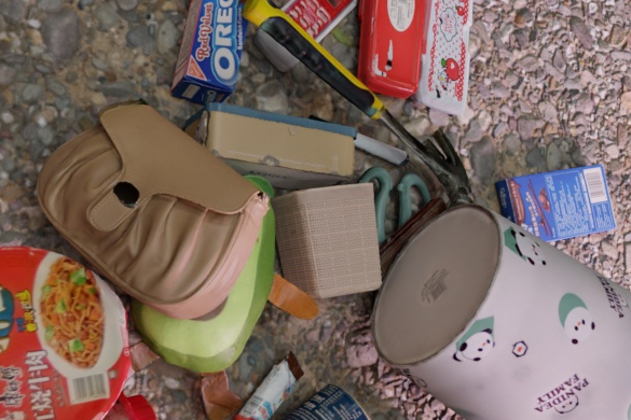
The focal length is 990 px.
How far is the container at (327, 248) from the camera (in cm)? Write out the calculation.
Opposite edges: (321, 187), (332, 298)
True size ≈ 11.6 cm
Apparent size = √((332 - 321)² + (298 - 187)²) = 112 px
Distance from the camera = focal length × true size / apparent size = 990 × 11.6 / 112 = 102.5 cm
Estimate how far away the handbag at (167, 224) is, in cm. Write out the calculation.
Opposite edges: (63, 143), (238, 278)
True size ≈ 19.7 cm
Apparent size = √((238 - 63)² + (278 - 143)²) = 221 px
Distance from the camera = focal length × true size / apparent size = 990 × 19.7 / 221 = 88.2 cm
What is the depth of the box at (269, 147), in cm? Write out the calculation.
Opposite edges: (183, 129), (354, 161)
True size ≈ 18.0 cm
Apparent size = √((354 - 183)² + (161 - 129)²) = 174 px
Distance from the camera = focal length × true size / apparent size = 990 × 18.0 / 174 = 102.4 cm
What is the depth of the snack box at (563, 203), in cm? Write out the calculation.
Opposite edges: (501, 212), (609, 193)
True size ≈ 13.6 cm
Apparent size = √((609 - 501)² + (212 - 193)²) = 110 px
Distance from the camera = focal length × true size / apparent size = 990 × 13.6 / 110 = 122.4 cm
